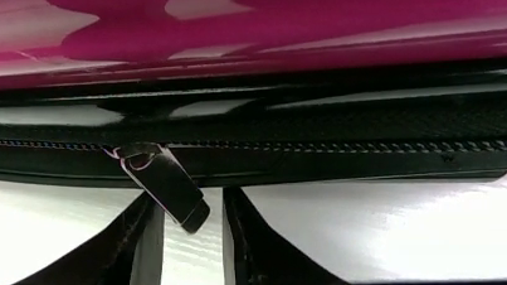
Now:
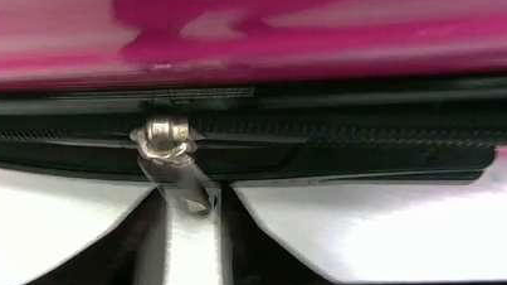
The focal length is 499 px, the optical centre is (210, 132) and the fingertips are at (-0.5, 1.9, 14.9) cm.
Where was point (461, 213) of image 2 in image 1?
[486, 207]
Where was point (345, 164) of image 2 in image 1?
[349, 167]
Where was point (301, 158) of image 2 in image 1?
[297, 160]
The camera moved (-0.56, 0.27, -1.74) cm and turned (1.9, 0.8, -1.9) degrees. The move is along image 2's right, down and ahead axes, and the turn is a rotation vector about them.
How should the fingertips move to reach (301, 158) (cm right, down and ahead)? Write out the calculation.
Match in image 1: (297, 160)
Lens distortion: too large to triangulate
Depth ≈ 14.4 cm
Right of the camera = (x − centre x) × depth ÷ focal length = (301 − 210) × 14.4 ÷ 499 = 2.6 cm
Down from the camera = (y − centre y) × depth ÷ focal length = (158 − 132) × 14.4 ÷ 499 = 0.8 cm
Offset = (right, down, depth) − fingertips = (2.6, 0.8, 14.4) − (-0.5, 1.9, 14.9) = (3.1, -1.1, -0.5) cm
Between the fingers? maybe
